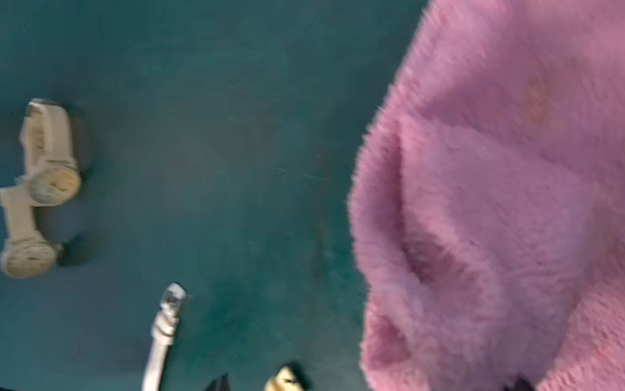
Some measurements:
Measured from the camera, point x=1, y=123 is 43.8 cm away.
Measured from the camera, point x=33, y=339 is 40.4 cm away.
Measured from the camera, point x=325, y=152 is 20.4 cm away.
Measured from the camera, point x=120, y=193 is 31.4 cm away.
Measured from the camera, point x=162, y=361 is 28.5 cm away.
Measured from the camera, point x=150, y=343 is 29.7 cm away.
